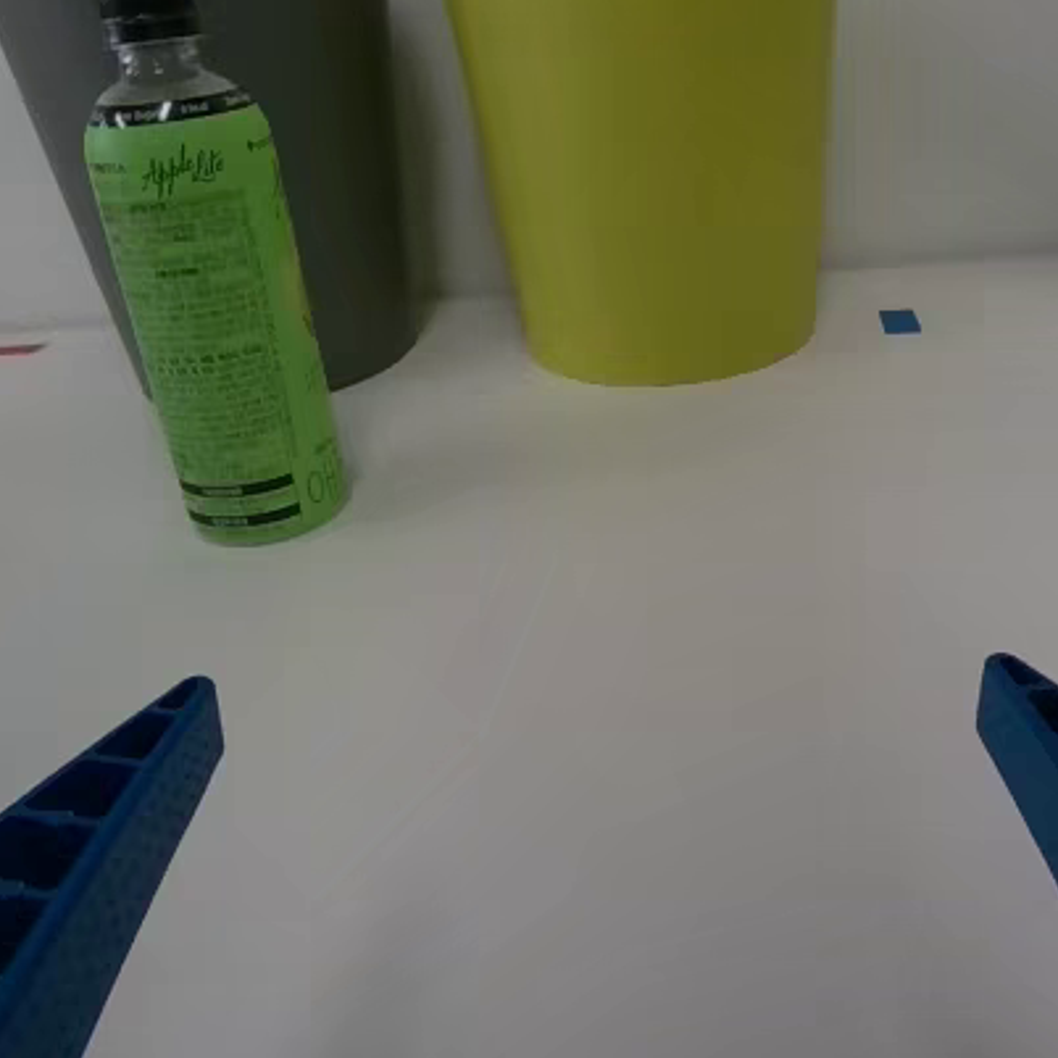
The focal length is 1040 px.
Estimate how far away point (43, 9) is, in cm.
43.3
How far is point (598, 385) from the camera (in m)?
0.52
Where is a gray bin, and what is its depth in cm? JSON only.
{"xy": [356, 119], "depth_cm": 51.3}
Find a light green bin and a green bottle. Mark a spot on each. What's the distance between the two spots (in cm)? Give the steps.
Light green bin: at (654, 119), depth ≈ 45.0 cm
Green bottle: at (217, 296), depth ≈ 35.9 cm
Difference in the image plane ≈ 17.9 cm
Depth difference = 45.0 - 35.9 = 9.1 cm
Straight-line distance = √(difference in the image plane² + depth difference²) = √(17.9² + 9.1²) = 20.1 cm
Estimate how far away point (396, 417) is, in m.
0.51
